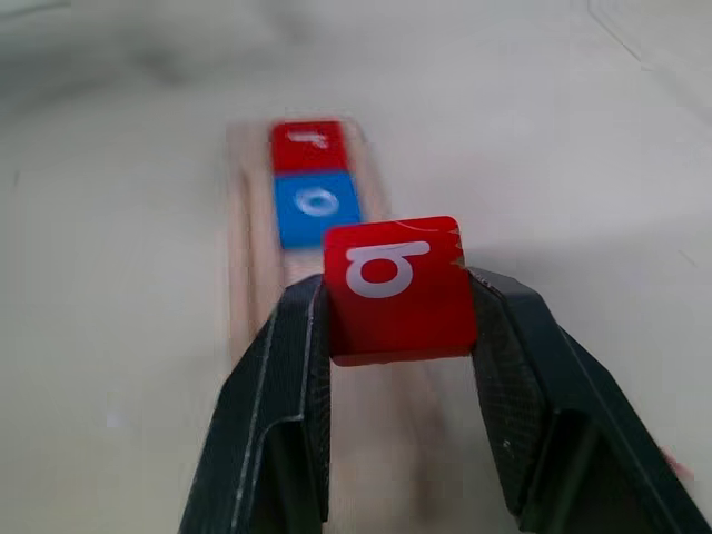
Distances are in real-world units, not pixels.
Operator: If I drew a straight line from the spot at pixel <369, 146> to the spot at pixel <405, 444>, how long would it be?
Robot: 0.130 meters.
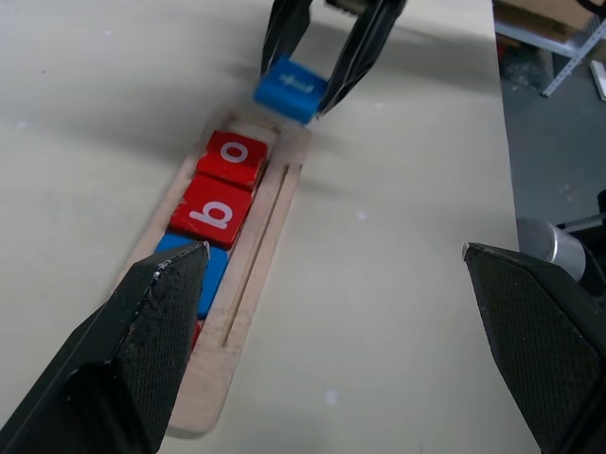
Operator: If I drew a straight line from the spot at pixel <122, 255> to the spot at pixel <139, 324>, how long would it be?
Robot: 0.113 meters.
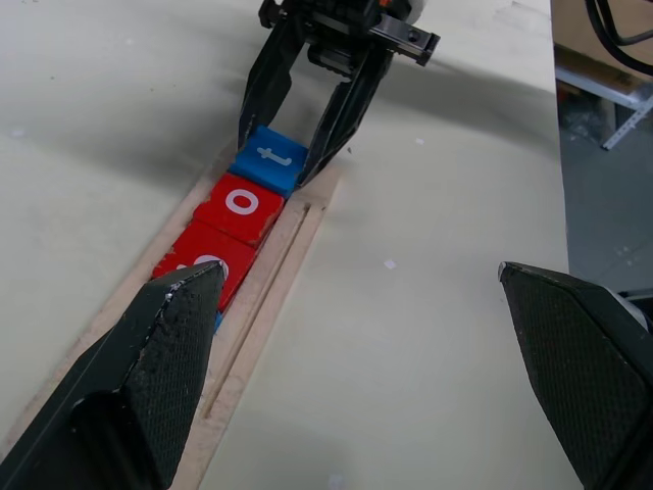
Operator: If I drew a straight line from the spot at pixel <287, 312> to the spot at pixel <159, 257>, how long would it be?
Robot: 0.056 meters.
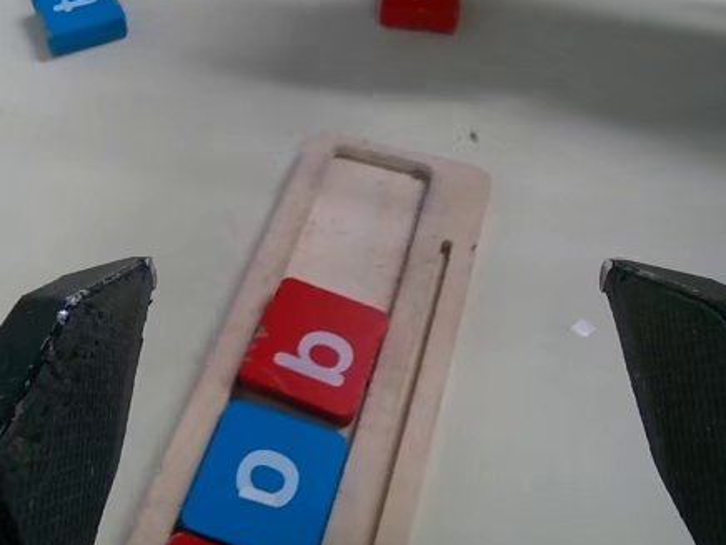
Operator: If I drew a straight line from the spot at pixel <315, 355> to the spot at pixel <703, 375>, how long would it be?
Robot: 0.100 meters.
